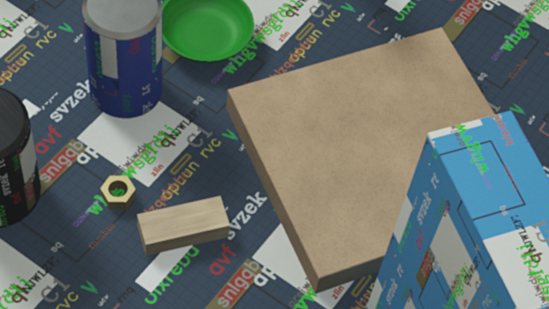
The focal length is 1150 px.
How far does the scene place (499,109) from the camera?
108.2 centimetres

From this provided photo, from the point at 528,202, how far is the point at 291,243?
326 millimetres

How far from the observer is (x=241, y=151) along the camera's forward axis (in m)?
1.033

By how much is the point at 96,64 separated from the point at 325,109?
0.672 feet

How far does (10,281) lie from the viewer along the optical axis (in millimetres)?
946

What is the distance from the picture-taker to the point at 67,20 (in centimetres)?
109.6

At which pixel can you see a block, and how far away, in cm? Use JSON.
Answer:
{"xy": [182, 225], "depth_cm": 96.4}

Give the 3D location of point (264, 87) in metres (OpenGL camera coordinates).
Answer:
(-0.009, 0.060, -1.035)

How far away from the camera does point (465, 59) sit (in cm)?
111.1

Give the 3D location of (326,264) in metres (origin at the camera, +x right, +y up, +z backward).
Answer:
(0.043, -0.090, -0.944)

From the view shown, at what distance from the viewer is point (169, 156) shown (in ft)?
3.358

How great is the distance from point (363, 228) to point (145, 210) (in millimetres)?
189

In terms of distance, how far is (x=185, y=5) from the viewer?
3.625 feet

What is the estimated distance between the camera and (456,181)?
0.695 m
